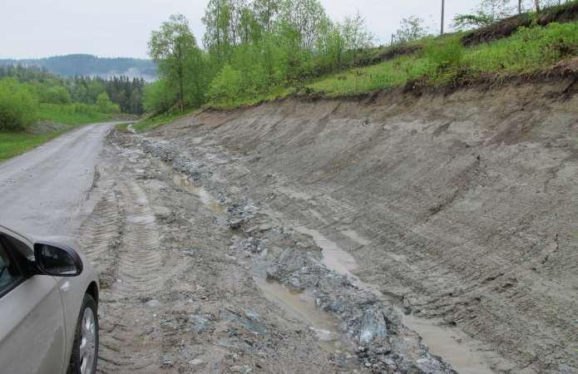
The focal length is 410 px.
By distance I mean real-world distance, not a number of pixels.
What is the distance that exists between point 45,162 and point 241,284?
17.1 metres

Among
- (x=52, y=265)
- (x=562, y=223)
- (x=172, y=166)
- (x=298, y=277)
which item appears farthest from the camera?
(x=172, y=166)

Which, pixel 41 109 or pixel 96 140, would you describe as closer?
pixel 96 140

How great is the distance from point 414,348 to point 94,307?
3884 mm

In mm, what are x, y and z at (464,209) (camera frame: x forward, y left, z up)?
(7863, -3404, -428)

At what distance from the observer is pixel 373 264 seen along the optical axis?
777 cm

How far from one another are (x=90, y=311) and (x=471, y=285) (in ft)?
17.2

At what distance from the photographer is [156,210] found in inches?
424

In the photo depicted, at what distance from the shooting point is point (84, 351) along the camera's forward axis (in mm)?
3439

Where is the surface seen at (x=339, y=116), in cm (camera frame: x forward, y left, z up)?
(1639, -205, 284)

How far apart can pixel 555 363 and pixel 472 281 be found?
5.69ft

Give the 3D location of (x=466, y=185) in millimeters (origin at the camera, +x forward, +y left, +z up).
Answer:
(8430, -3701, 26)

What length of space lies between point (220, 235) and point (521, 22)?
15.5 meters

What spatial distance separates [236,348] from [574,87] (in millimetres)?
8814

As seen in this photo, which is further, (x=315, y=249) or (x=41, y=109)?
(x=41, y=109)

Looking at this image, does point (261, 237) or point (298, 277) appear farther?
point (261, 237)

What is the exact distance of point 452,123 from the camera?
10.8m

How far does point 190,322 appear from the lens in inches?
194

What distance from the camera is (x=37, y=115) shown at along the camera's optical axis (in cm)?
5050

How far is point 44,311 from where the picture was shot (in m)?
2.77

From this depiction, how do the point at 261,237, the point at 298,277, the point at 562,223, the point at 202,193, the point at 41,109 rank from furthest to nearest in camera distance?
1. the point at 41,109
2. the point at 202,193
3. the point at 261,237
4. the point at 298,277
5. the point at 562,223

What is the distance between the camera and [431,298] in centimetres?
632

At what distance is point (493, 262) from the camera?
6.37 meters
